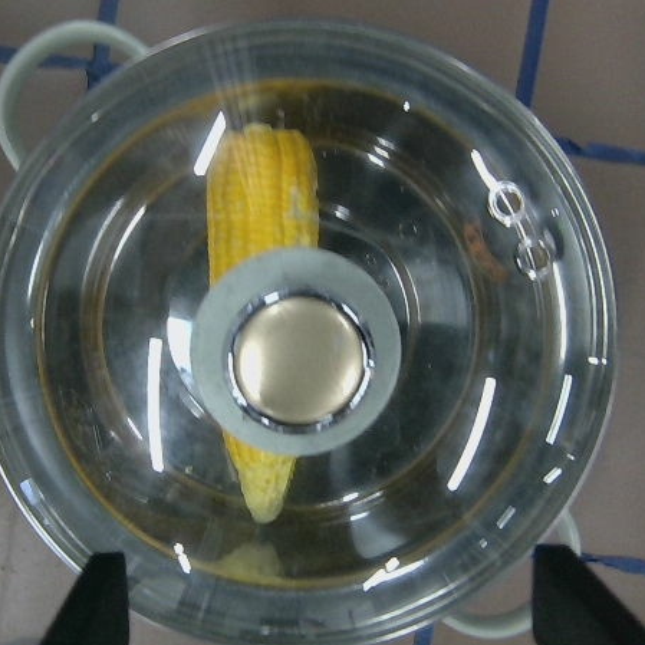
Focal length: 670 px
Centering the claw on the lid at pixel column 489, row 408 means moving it 84 mm to the right and 3 mm up.
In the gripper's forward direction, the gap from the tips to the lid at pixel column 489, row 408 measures 144 mm.
